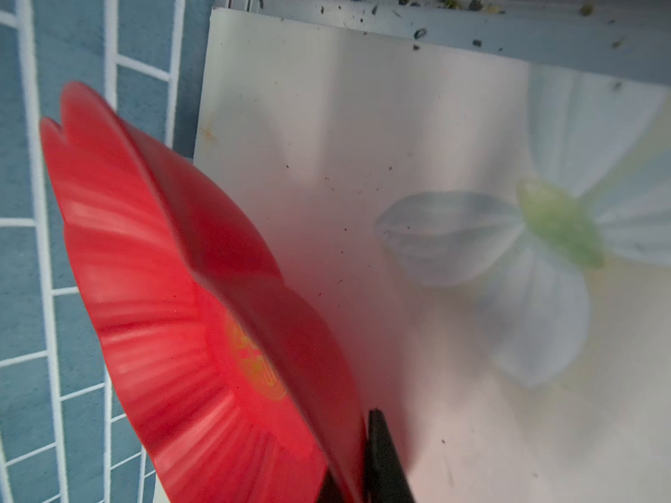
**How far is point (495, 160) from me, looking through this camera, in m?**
Close to 0.096m.

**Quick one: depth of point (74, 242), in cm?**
It's 18.0cm away.

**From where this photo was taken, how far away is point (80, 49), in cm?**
Somewhere near 21.6cm.

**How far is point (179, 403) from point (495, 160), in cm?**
They're about 23.1cm apart.

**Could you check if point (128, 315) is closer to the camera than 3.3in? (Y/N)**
N

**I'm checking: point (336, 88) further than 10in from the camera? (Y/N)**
N

